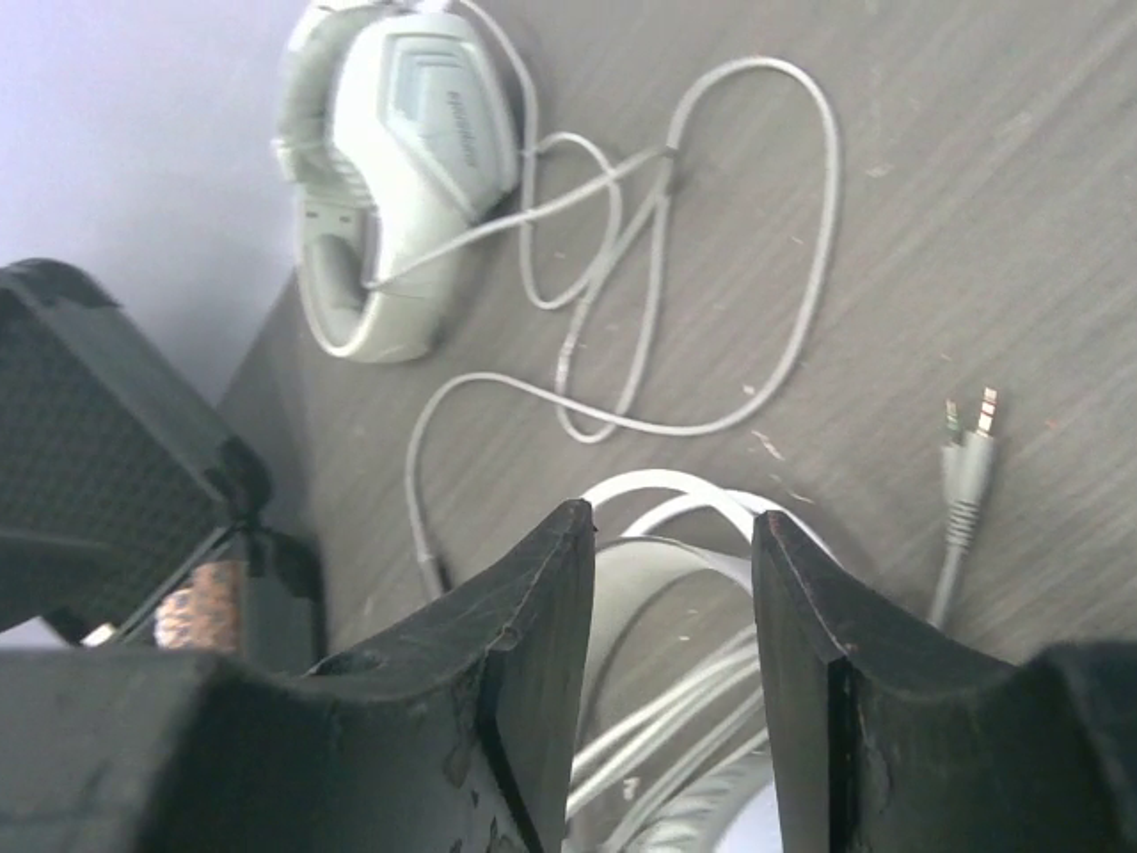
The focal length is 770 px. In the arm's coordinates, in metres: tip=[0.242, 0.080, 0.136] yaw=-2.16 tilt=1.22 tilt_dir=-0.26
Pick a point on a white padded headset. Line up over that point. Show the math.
White padded headset: at (393, 125)
Where the gripper would land: (950, 558)
Offset right in the image ≈ -0.231 m
Offset up in the image ≈ 0.220 m
Image right, in the arm's axes = (cos(yaw), sin(yaw)) = (cos(-2.16), sin(-2.16)) = (-0.556, -0.831)
Image up, in the arm's axes = (-sin(yaw), cos(yaw)) = (0.831, -0.556)
Move = offset right × image right + offset up × image up = -0.231 × (-0.556, -0.831) + 0.220 × (0.831, -0.556) = (0.311, 0.070) m
Goal = tip + move = (0.242, 0.080) + (0.311, 0.070) = (0.553, 0.150) m
Distance to move = √(0.311² + 0.070²) = 0.319 m
Lined up already (within 0.02 m)? 0.319 ≥ 0.02, so no
